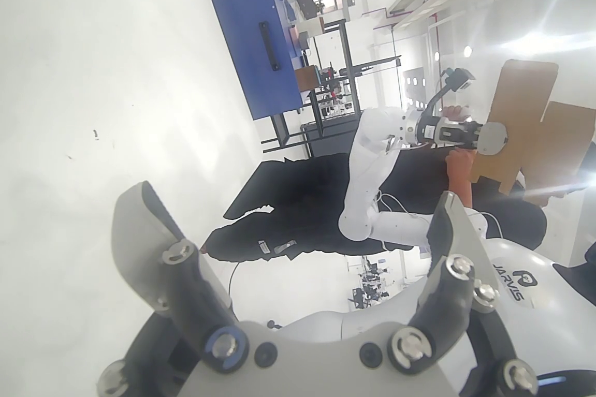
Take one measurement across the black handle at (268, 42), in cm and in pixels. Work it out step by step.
Actual size ≈ 14.6 cm
Edge pixels: (262, 21), (276, 70)
Size in pixels = √((276 - 262)² + (70 - 21)²) = 51 px
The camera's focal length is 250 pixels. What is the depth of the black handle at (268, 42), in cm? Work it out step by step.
Depth = focal length × actual size / size in pixels = 250 × 14.6 / 51 = 71.6 cm
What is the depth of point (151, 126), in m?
0.350
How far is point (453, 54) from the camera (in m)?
6.153
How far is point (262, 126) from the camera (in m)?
2.694
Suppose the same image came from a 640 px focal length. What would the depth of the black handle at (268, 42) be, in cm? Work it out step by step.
Depth = focal length × actual size / size in pixels = 640 × 14.6 / 51 = 183.2 cm
